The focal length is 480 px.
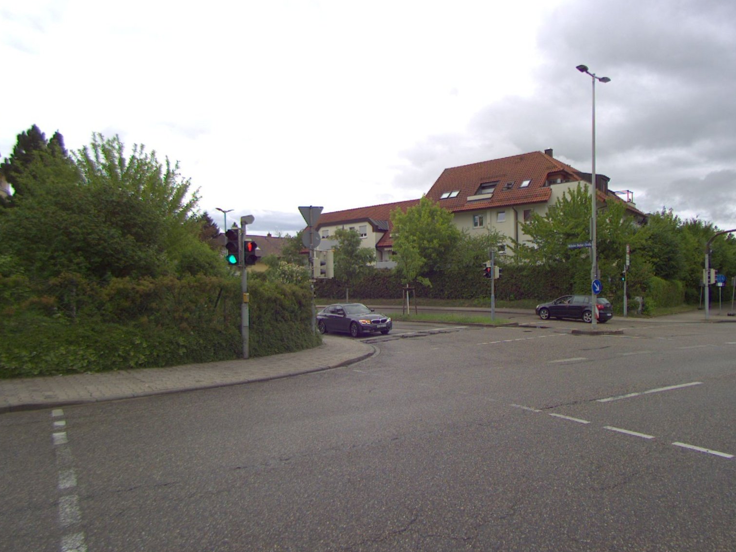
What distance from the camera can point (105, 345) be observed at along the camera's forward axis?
892cm

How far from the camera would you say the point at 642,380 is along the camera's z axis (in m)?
8.16

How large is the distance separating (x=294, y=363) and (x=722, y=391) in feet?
24.5

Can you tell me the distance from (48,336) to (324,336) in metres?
11.0

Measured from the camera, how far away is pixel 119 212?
1056cm

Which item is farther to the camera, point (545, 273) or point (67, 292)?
point (545, 273)

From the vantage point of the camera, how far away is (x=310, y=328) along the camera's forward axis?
15163 millimetres

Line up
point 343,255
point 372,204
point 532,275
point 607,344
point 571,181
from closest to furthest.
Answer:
point 607,344 < point 343,255 < point 532,275 < point 571,181 < point 372,204

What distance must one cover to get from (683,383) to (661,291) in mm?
36191

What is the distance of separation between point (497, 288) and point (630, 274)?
9.21 m

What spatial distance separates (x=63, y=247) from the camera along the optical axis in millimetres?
9638

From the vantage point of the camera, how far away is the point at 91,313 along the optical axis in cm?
906

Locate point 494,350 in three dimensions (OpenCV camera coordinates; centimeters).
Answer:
(335, 189, 1257)

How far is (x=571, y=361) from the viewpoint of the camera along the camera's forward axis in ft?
34.3

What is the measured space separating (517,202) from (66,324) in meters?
40.2

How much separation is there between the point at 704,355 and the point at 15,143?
24.2 metres

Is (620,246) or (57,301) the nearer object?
(57,301)

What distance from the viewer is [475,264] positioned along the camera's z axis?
127 feet

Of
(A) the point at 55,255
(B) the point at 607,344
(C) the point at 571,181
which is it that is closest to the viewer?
(A) the point at 55,255

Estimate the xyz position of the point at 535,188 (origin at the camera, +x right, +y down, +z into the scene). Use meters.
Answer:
(14.83, -7.49, 42.30)

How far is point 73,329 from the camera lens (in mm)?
8650

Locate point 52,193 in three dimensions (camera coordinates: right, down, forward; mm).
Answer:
(-6893, -1716, 10447)
